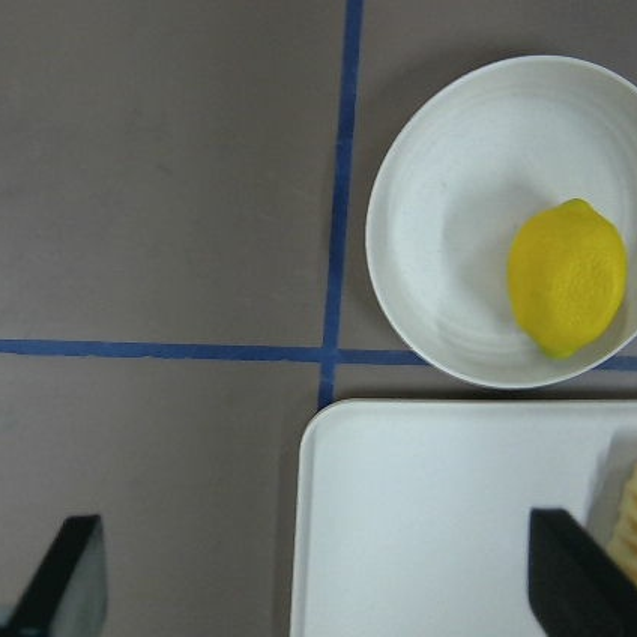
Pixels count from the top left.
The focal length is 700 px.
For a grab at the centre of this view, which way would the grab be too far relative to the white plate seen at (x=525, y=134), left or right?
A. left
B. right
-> A. left
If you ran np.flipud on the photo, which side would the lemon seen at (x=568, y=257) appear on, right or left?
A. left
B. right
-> B. right
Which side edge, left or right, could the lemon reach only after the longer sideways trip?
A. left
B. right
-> A. left
